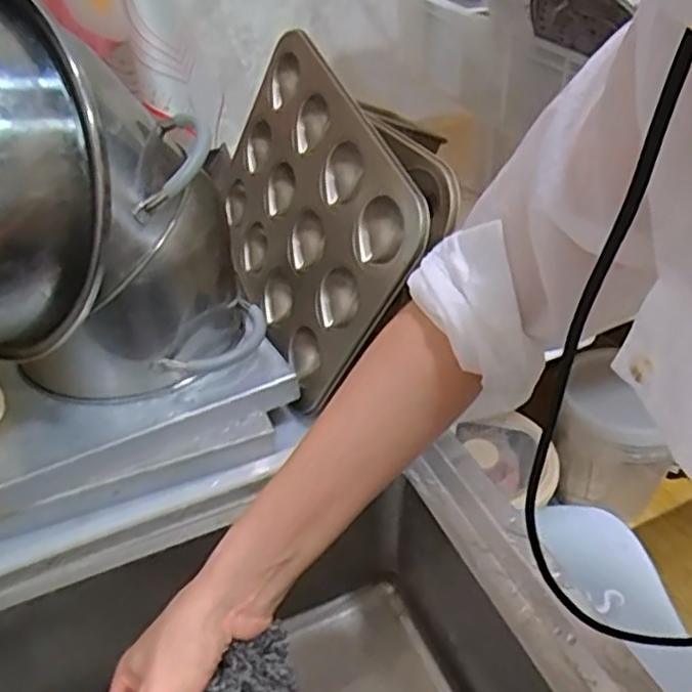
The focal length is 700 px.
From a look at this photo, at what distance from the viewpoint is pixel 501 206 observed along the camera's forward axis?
39.0 centimetres

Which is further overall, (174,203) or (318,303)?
(318,303)

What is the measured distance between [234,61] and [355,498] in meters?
0.909

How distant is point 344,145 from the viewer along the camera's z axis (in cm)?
65.5

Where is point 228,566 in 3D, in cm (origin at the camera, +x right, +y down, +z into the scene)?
(-6.2, 11.7, 37.2)

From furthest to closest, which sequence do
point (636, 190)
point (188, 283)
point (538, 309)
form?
point (188, 283) > point (538, 309) > point (636, 190)

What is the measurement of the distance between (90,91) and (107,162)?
0.054m

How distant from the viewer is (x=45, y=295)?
551 millimetres

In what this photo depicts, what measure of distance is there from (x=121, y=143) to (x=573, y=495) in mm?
1212

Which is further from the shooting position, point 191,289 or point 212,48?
point 212,48

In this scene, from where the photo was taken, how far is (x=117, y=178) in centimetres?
53.2

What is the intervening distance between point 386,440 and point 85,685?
1.538 feet

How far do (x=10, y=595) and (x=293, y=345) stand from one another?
1.090ft

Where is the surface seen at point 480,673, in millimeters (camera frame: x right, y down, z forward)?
(120, 291, 622)

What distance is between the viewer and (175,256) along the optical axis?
0.618 metres

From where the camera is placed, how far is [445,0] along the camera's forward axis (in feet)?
3.002

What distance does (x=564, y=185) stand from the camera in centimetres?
33.4

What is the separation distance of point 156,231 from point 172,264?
44 mm

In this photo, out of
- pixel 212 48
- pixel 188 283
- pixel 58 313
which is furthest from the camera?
pixel 212 48

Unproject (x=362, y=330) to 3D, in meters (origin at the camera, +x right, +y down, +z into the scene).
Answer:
(0.015, -0.014, 0.624)

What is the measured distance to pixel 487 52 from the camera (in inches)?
33.72

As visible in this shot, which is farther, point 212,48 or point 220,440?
point 212,48

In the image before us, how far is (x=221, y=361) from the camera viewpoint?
656mm
